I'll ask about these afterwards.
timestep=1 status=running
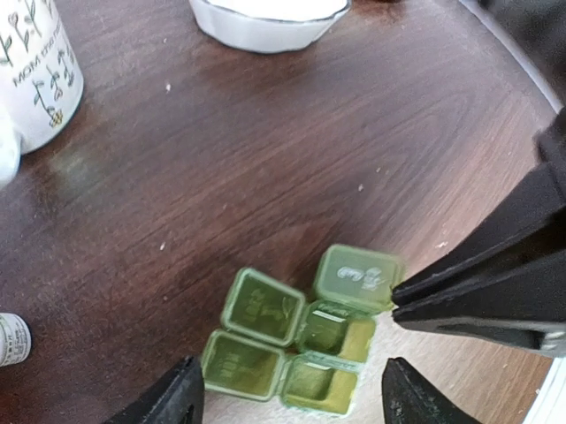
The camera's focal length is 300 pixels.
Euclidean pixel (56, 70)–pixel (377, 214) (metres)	0.22
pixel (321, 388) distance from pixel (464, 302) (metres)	0.09
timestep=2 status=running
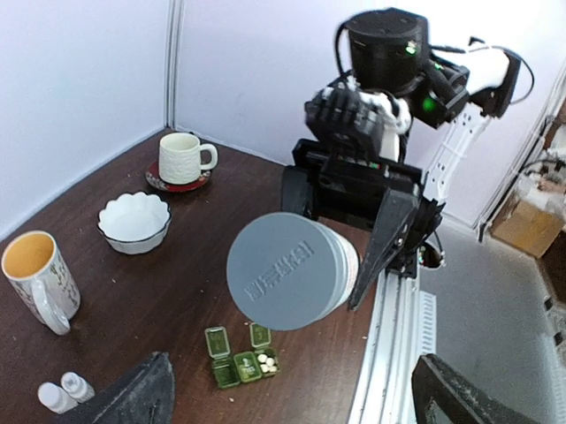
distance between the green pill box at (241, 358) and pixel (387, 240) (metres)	0.28
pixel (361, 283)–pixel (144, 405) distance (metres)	0.14
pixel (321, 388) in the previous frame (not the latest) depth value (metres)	0.14
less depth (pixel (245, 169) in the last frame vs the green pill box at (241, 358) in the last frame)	green pill box at (241, 358) in the last frame
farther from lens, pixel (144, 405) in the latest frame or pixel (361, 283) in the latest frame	pixel (361, 283) in the latest frame
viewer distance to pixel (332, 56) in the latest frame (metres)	0.65
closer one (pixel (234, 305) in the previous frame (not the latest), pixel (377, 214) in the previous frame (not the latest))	pixel (234, 305) in the previous frame (not the latest)
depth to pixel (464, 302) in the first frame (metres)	0.09
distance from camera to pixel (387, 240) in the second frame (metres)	0.18
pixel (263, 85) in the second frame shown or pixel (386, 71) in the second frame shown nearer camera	pixel (386, 71) in the second frame shown
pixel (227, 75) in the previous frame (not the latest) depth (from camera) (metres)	0.20
